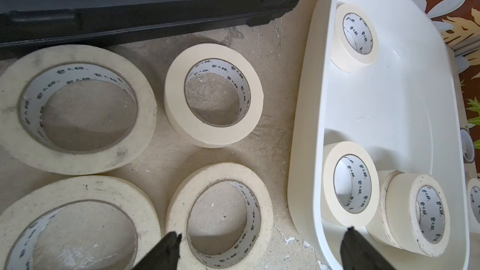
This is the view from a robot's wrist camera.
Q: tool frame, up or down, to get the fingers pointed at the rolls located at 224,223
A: down
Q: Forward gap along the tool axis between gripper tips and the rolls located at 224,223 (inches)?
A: ~4.5 in
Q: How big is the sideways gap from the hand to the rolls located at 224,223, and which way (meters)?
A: left: 0.051 m
